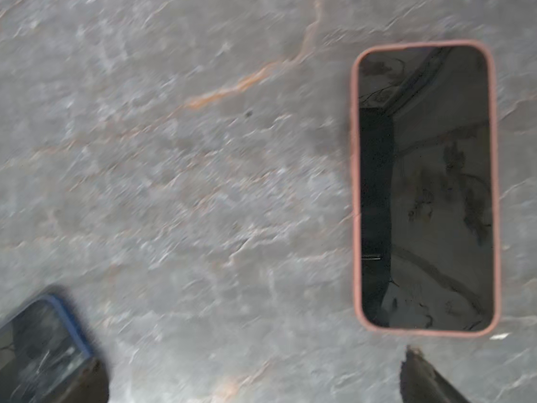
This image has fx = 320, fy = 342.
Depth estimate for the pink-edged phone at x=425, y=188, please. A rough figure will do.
18 centimeters
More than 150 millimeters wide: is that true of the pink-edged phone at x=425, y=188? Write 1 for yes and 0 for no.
0
